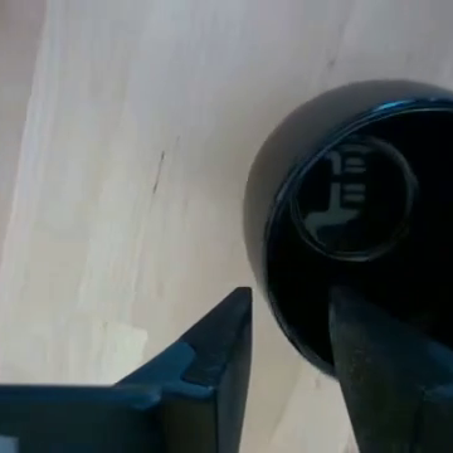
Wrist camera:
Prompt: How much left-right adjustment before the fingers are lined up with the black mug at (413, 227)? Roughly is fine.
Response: 6 cm to the right

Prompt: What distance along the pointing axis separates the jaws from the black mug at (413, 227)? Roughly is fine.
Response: Approximately 6 cm

